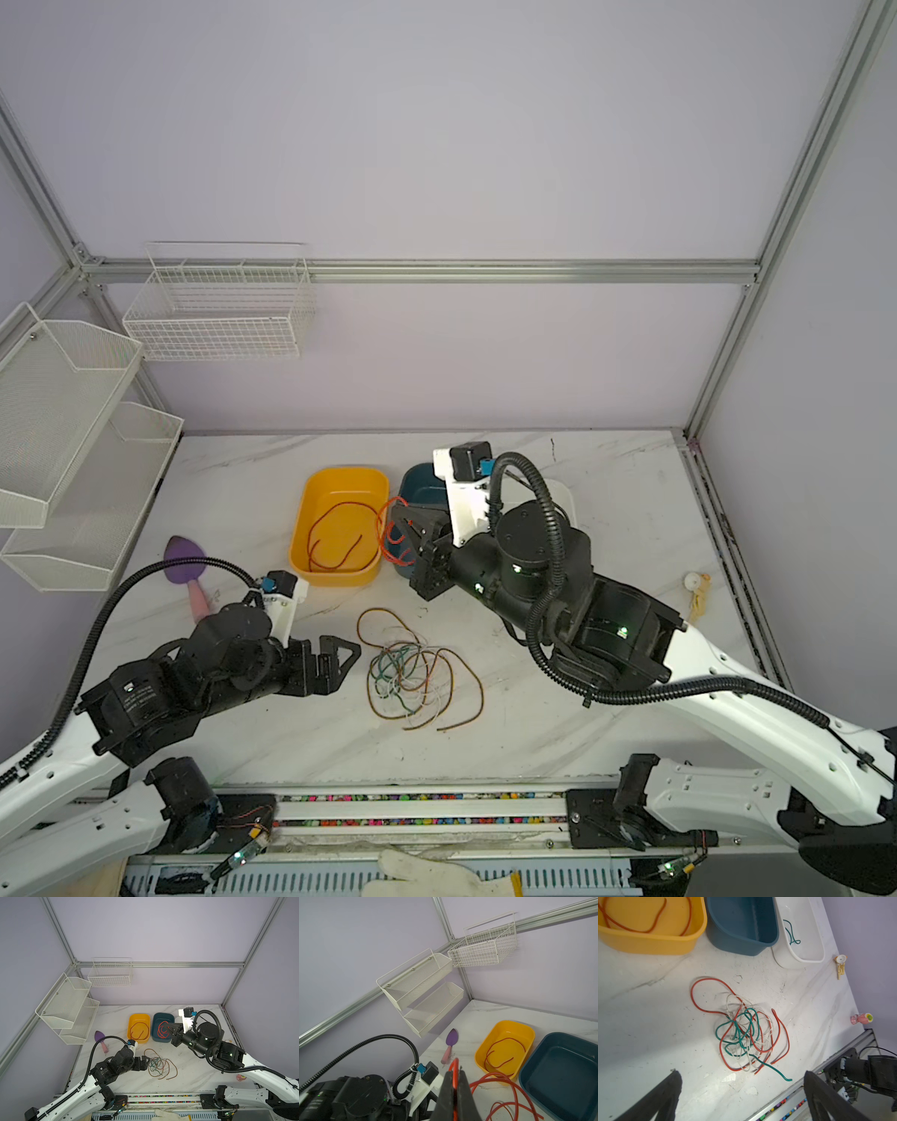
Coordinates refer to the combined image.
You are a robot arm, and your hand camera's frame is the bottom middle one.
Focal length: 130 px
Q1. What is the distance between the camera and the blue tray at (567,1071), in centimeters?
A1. 39.2 centimeters

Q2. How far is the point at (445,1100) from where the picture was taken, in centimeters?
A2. 6.7 centimeters

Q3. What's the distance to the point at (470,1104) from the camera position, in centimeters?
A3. 6.4 centimeters

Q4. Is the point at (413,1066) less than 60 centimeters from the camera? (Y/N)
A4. Y

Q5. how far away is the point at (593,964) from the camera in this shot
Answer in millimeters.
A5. 396 millimeters

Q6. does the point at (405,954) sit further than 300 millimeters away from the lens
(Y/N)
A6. Y

